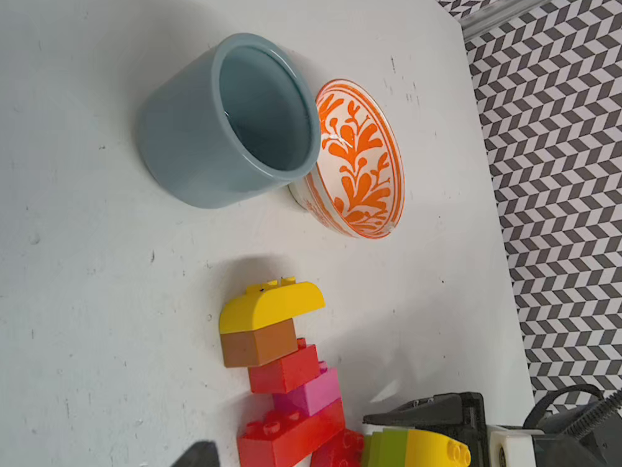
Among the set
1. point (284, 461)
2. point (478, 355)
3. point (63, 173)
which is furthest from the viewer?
point (478, 355)

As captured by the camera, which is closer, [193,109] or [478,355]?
[193,109]

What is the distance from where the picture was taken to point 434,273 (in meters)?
0.51

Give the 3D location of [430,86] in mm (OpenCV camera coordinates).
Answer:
(189, -211, 614)

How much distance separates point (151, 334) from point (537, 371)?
76.9cm

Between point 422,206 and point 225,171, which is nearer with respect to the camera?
point 225,171

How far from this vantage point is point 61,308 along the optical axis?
21.2cm

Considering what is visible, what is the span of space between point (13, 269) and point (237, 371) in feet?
0.43

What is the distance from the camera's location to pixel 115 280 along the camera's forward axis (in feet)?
0.76

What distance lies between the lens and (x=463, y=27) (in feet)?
2.61

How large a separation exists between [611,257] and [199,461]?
2.630 feet

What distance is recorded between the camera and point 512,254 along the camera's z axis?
0.79 m

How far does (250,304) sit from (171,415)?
6.8 cm

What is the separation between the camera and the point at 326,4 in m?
0.43

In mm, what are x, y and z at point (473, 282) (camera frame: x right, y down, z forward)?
(243, 67, 594)

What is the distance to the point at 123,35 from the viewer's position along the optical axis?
25.6 cm

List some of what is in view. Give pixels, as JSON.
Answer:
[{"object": "joined lego chain", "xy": [287, 375]}]

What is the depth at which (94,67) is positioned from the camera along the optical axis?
0.24 m
